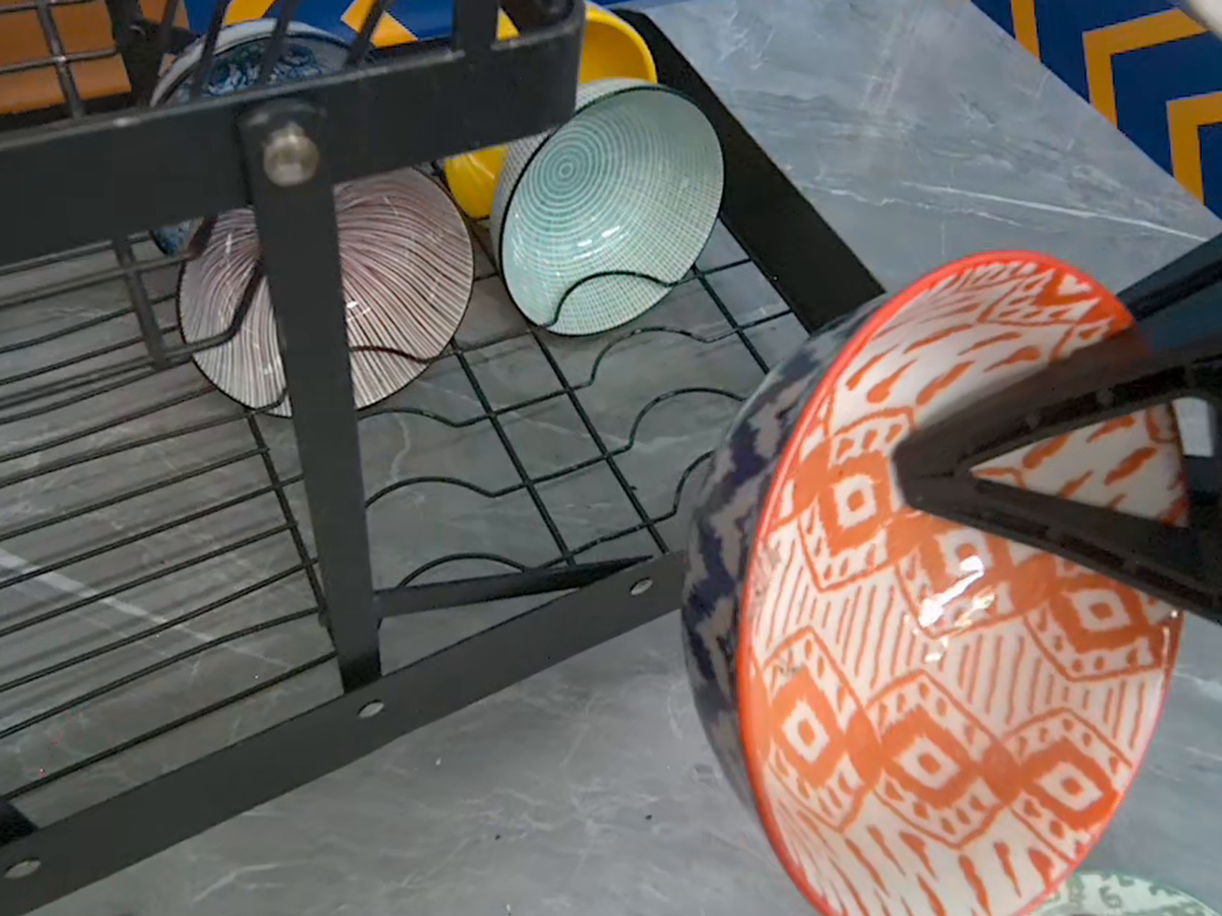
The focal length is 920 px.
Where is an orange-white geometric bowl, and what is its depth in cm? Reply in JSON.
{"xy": [949, 674], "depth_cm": 20.0}
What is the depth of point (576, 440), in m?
0.413
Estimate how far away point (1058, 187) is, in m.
0.577
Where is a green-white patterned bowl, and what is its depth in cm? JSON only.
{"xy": [603, 208], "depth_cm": 44.3}
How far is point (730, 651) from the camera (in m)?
0.140
